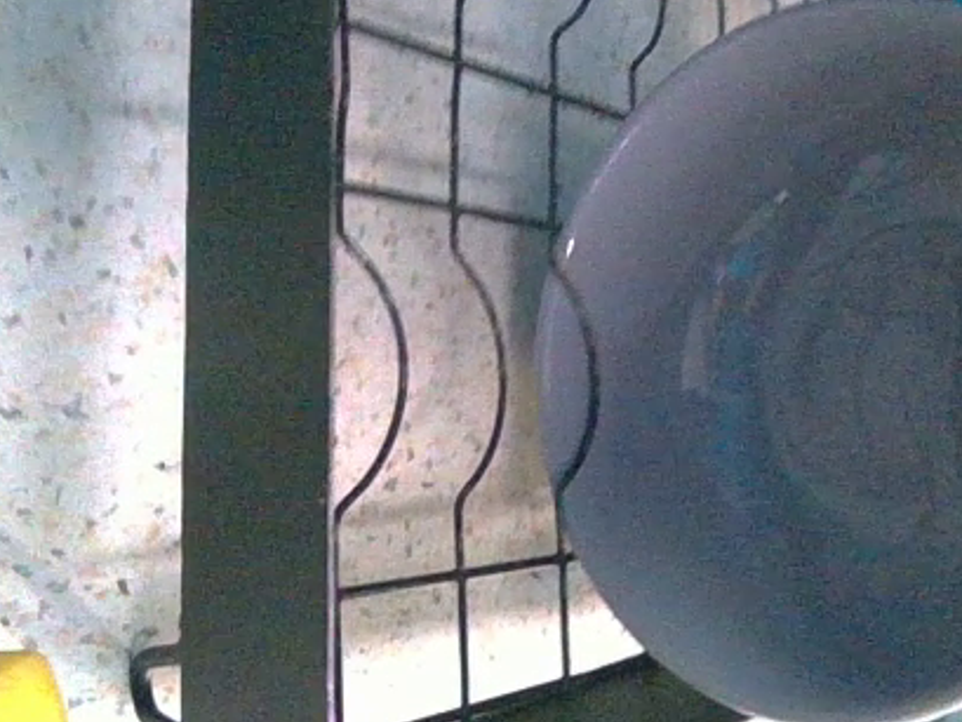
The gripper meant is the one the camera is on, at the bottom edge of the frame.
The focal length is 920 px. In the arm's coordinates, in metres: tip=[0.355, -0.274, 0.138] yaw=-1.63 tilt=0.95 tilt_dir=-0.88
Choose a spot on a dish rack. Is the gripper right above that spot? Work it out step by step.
Dish rack: pixel (255, 398)
Spot straight below the gripper: (68, 595)
Offset right in the image ~ 0.008 m
Offset up in the image ~ 0.037 m
Image right, in the arm's axes = (cos(yaw), sin(yaw)) = (cos(-1.63), sin(-1.63)) = (-0.059, -0.998)
Image up, in the arm's axes = (-sin(yaw), cos(yaw)) = (0.998, -0.059)
Move = offset right * image right + offset up * image up = 0.008 * (-0.059, -0.998) + 0.037 * (0.998, -0.059) = (0.036, -0.010) m
Target = tip + move = (0.355, -0.274) + (0.036, -0.010) = (0.391, -0.284) m
Length of the move = sqrt(0.036**2 + (-0.010)**2) = 0.037 m
Lined up (within 0.02 m)? 0.037 >= 0.02, so no
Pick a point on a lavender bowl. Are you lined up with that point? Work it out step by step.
Lavender bowl: pixel (878, 351)
Spot straight below the gripper: (68, 595)
Offset right in the image ~ 0.153 m
Offset up in the image ~ 0.054 m
Image right, in the arm's axes = (cos(yaw), sin(yaw)) = (cos(-1.63), sin(-1.63)) = (-0.059, -0.998)
Image up, in the arm's axes = (-sin(yaw), cos(yaw)) = (0.998, -0.059)
Move = offset right * image right + offset up * image up = 0.153 * (-0.059, -0.998) + 0.054 * (0.998, -0.059) = (0.045, -0.156) m
Target = tip + move = (0.355, -0.274) + (0.045, -0.156) = (0.400, -0.430) m
Length of the move = sqrt(0.045**2 + (-0.156)**2) = 0.162 m
Lined up (within 0.02 m)? 0.162 >= 0.02, so no
